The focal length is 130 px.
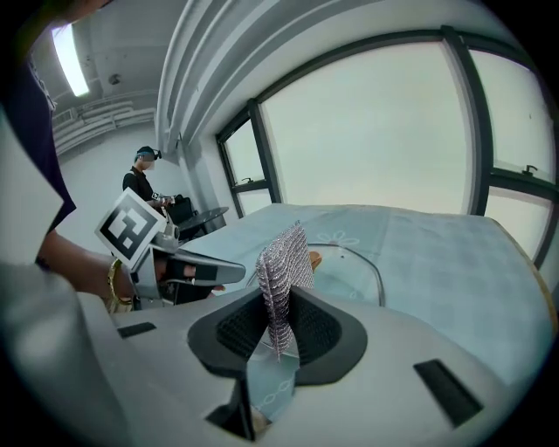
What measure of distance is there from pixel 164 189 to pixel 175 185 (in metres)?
0.24

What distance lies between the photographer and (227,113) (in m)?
1.22

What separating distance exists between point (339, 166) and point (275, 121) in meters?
0.76

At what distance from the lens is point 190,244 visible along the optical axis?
661 millimetres

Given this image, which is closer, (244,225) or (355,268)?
(355,268)

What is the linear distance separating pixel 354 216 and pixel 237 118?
1.67 metres

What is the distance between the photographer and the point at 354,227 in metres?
0.45

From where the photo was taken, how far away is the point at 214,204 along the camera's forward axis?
2095 mm

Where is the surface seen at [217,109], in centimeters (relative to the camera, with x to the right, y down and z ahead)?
(-64.0, -118.1, 107.3)

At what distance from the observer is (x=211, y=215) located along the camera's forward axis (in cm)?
153.6

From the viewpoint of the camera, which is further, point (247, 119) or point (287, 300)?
point (247, 119)

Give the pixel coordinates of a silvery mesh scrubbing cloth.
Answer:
(284, 257)

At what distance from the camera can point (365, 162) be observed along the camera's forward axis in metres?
0.77

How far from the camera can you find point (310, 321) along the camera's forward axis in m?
0.07

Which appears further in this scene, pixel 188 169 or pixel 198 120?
pixel 188 169

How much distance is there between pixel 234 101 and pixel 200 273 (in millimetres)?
1566

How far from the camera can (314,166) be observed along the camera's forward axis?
3.469ft

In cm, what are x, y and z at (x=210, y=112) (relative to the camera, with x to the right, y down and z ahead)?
(-76.1, -124.6, 115.5)
